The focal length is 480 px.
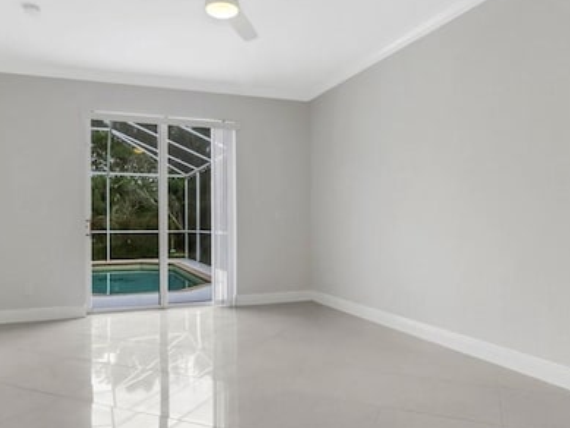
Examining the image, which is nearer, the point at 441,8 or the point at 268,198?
the point at 441,8

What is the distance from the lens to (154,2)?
3810mm

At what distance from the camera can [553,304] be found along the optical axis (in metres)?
2.89

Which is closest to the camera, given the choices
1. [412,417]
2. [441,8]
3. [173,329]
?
[412,417]

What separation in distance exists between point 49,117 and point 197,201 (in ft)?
6.95

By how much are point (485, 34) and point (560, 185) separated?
1.30 m

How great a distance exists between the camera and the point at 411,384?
2.93 m

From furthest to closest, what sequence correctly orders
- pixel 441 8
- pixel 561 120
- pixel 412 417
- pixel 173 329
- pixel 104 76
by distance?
pixel 104 76
pixel 173 329
pixel 441 8
pixel 561 120
pixel 412 417

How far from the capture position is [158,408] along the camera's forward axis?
2.66m

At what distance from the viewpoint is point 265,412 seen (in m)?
2.54

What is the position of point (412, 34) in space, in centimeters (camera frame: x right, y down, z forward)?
(112, -157, 421)

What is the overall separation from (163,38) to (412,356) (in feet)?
11.5

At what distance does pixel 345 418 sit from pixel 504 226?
176cm

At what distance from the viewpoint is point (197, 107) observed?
236 inches

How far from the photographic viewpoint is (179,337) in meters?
4.37

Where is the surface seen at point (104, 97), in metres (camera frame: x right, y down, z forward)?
(-2.00, -1.30, 5.65)

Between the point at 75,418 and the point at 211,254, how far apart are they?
3867 mm

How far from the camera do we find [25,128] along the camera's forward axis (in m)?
5.37

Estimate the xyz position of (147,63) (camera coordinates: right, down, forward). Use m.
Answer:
(-1.42, -1.56, 5.25)

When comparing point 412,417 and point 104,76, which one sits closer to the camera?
point 412,417

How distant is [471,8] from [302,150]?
10.1 ft

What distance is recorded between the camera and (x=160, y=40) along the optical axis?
459 cm

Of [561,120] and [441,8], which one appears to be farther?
[441,8]
